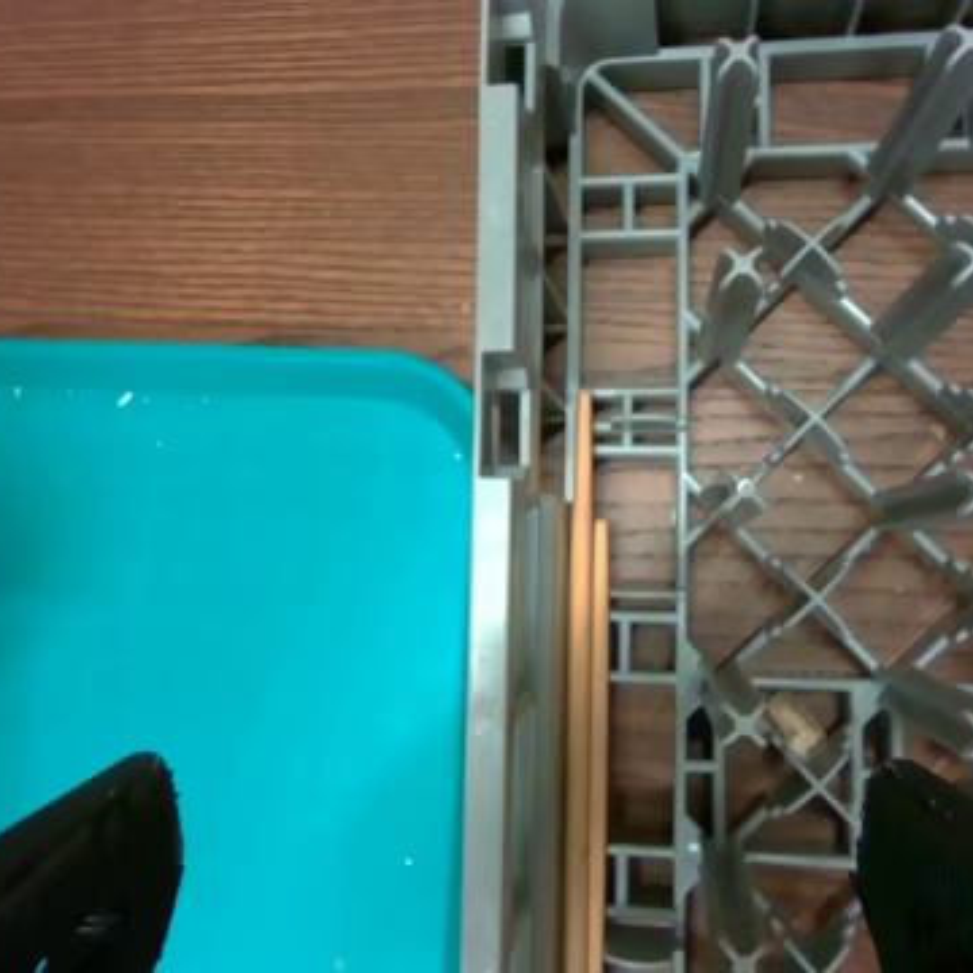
### How would you describe where the thin wooden chopstick at pixel (574, 866) is, relative to the fingers, on all three gripper axes?
To land the fingertips on the thin wooden chopstick at pixel (574, 866), translate the gripper 1.6 cm right, 13.9 cm down and 11.6 cm forward.

